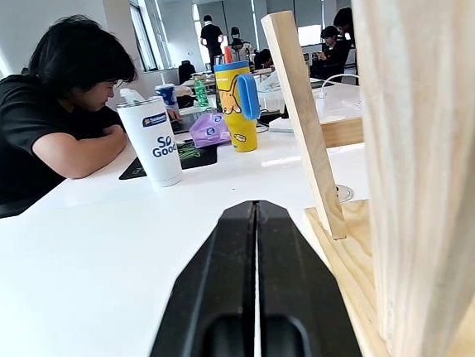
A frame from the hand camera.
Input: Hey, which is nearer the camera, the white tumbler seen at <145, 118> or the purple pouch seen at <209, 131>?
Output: white tumbler
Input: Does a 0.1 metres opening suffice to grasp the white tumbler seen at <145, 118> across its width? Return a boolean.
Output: true
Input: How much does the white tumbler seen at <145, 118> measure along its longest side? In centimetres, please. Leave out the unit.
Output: 16.7
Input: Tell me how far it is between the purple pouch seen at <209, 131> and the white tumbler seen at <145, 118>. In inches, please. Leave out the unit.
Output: 10.6
